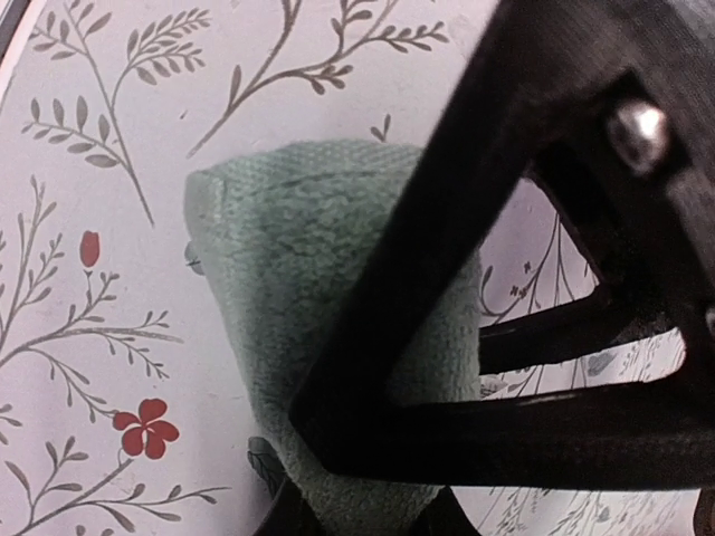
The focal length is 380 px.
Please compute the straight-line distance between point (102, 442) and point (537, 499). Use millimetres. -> The distance from point (102, 442) to point (537, 499) is 192 mm.
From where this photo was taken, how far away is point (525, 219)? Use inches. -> The estimated depth of point (525, 219) from the camera is 5.1 in.
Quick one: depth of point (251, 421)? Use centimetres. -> From where the picture was taken, point (251, 421) is about 9.6 cm away.
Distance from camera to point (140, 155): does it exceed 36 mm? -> Yes.
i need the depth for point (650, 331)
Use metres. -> Point (650, 331) has a depth from the camera of 0.075 m.
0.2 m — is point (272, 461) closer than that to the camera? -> Yes.
